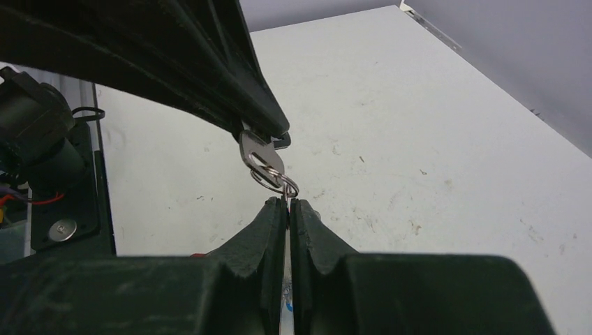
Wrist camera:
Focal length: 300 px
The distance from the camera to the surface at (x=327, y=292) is 4.6 centimeters.
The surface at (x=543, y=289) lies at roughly 35.5 centimeters from the camera.
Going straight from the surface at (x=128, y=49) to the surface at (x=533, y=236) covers 49.6 centimeters.
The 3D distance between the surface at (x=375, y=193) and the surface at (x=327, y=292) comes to 39.2 centimeters.
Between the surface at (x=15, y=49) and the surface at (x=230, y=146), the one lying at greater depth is the surface at (x=230, y=146).
